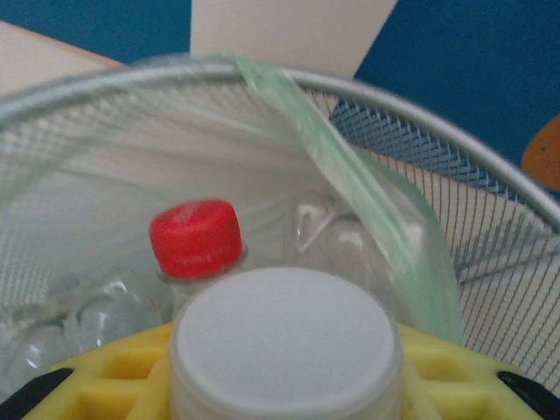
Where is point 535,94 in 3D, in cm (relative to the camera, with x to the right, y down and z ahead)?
(17.8, -8.0, 23.5)

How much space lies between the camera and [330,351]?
2.37 inches

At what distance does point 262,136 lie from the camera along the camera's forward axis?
0.427ft

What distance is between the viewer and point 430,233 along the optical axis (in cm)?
12.5

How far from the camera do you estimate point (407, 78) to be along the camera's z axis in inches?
9.66

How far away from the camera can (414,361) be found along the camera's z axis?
71mm

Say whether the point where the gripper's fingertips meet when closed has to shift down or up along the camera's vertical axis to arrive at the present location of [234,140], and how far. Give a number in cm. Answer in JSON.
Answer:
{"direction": "up", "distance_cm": 6.0}

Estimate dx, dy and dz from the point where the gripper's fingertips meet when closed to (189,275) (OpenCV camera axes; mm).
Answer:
(-29, -13, 12)

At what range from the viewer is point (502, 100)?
0.801 ft

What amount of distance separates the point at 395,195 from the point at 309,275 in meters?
0.06

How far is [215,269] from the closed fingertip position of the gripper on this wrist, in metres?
0.03

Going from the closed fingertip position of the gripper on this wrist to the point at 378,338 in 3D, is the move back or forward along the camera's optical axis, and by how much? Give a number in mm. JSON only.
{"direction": "back", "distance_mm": 30}

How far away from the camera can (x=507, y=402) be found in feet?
0.18

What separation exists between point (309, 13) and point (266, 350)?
221mm

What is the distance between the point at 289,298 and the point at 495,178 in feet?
0.34

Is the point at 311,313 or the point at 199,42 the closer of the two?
the point at 311,313

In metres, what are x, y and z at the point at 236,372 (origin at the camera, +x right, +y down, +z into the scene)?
(-0.007, 0.027, 0.057)

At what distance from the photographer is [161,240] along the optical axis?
0.10m

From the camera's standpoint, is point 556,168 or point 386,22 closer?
point 386,22

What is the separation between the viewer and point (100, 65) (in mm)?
296

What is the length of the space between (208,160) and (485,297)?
1.397 ft

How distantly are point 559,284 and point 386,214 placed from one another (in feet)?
1.17

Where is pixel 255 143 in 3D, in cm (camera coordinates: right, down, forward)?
(-0.9, -2.5, 13.3)

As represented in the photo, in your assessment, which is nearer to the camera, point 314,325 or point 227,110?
point 314,325

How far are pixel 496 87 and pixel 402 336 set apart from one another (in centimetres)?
23.1

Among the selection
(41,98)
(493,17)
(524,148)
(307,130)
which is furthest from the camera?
(524,148)

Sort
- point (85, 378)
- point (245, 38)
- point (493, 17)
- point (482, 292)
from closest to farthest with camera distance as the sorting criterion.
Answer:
point (85, 378) < point (493, 17) < point (245, 38) < point (482, 292)
